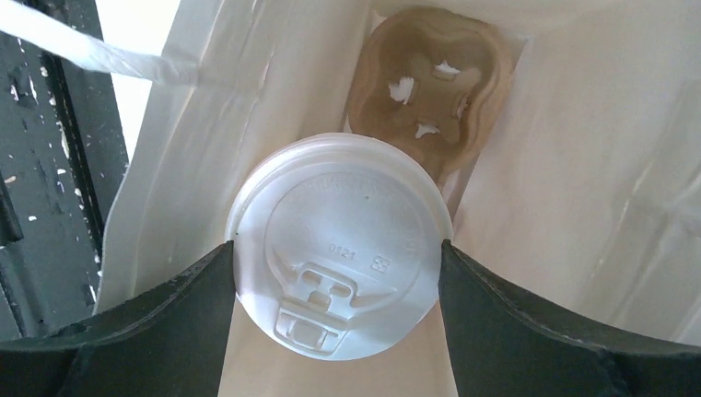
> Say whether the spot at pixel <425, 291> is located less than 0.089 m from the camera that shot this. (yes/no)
No
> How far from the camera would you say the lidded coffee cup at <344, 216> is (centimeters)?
14.1 cm
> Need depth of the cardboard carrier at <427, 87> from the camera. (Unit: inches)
9.3 in
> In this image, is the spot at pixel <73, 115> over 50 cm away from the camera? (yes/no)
No
